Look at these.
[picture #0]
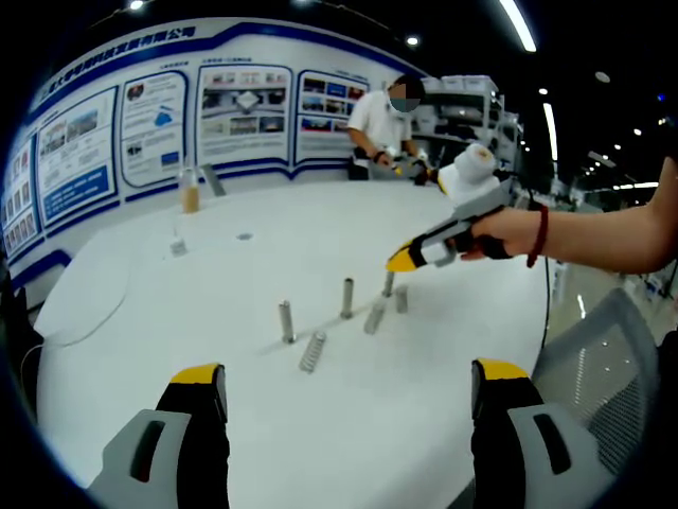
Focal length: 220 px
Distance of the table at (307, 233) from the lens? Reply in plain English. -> The z-distance from the camera to the table at (307, 233) is 544 millimeters.
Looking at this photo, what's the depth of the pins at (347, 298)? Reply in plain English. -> The pins at (347, 298) sit 279 millimeters from the camera.
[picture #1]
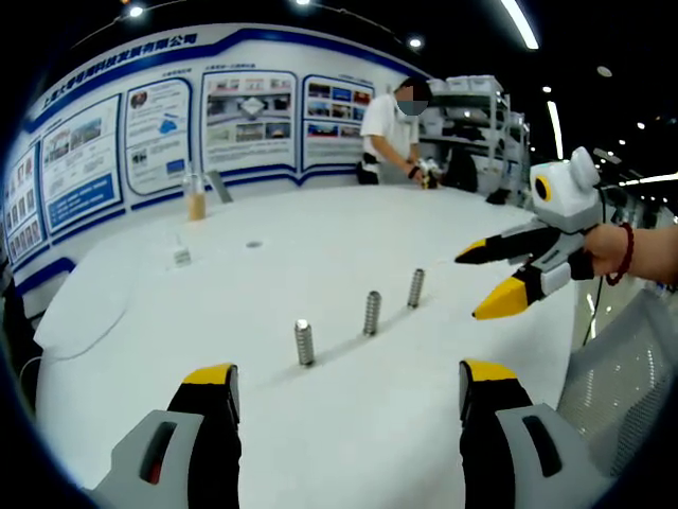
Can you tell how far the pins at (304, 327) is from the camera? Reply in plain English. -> The estimated depth of the pins at (304, 327) from the camera is 190 millimeters.
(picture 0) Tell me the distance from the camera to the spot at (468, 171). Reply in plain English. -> Looking through the camera, the spot at (468, 171) is about 195 millimeters away.
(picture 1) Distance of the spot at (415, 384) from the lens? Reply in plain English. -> Measured from the camera, the spot at (415, 384) is 192 millimeters away.
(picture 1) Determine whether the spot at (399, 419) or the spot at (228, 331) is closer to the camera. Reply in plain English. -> Comparing how far the spot at (399, 419) and the spot at (228, 331) are from the camera, the nearer is the spot at (399, 419).
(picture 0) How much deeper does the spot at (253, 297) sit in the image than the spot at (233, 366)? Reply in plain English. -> The extra depth of the spot at (253, 297) over the spot at (233, 366) is 111 millimeters.
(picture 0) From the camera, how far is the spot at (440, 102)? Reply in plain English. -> Relative to the camera, the spot at (440, 102) sits at a depth of 2134 millimeters.
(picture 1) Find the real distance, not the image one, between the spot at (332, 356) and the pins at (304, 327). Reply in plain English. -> Straight-line distance, the spot at (332, 356) to the pins at (304, 327): 61 millimeters.
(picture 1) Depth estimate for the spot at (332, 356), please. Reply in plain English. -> From the lens, the spot at (332, 356) is about 226 millimeters away.
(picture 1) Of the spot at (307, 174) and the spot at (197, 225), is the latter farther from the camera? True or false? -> False
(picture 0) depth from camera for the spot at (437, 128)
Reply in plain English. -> As far as I can tell, the spot at (437, 128) is 2054 millimeters from the camera.
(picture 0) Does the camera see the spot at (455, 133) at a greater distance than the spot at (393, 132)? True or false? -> True
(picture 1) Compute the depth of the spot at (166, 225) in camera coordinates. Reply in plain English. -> The photo places the spot at (166, 225) at a depth of 652 millimeters.
